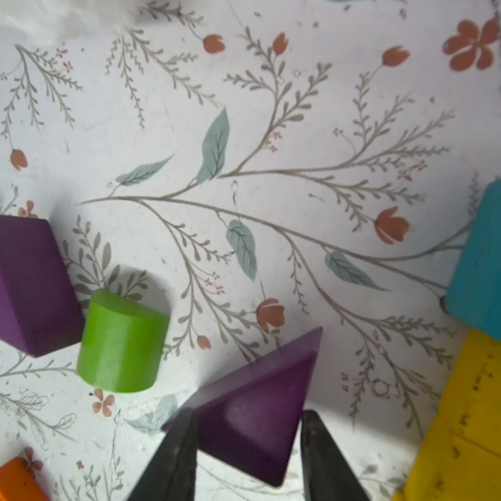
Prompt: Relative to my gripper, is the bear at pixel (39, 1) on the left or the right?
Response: Left.

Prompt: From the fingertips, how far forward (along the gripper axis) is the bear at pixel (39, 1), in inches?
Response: 1.8 inches.

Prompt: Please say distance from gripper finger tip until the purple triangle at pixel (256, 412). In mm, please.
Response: 5 millimetres.

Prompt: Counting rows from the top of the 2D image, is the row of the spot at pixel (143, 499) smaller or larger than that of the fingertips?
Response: Larger.

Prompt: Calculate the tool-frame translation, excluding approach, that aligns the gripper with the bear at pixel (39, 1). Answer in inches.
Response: Left by 2.4 inches / up by 4.2 inches.

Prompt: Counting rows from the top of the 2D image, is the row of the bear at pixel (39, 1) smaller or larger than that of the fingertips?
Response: Smaller.

